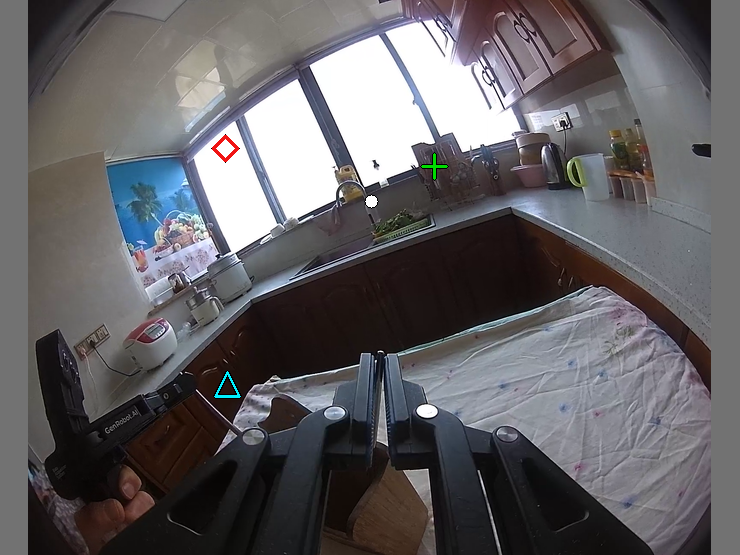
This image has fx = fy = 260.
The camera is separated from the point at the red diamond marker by 176 centimetres.
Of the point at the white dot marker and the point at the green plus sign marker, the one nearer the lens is the point at the green plus sign marker.
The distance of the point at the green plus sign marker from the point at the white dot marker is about 46 centimetres.
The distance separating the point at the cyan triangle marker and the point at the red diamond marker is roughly 192 centimetres.
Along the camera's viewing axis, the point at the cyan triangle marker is 107 centimetres out.
